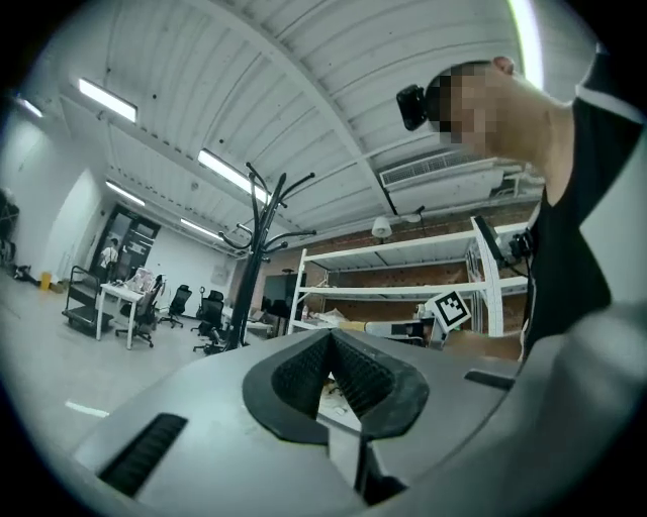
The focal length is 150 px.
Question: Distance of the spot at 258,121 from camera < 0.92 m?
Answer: No

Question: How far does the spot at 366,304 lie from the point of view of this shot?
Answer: 1.98 m

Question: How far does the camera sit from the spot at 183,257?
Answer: 3.83 m

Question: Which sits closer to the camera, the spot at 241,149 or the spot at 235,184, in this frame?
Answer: The spot at 241,149

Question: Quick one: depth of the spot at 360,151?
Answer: 1.34 m

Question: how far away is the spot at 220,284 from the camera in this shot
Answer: 4.76 m

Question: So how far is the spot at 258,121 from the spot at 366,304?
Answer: 2.61 m

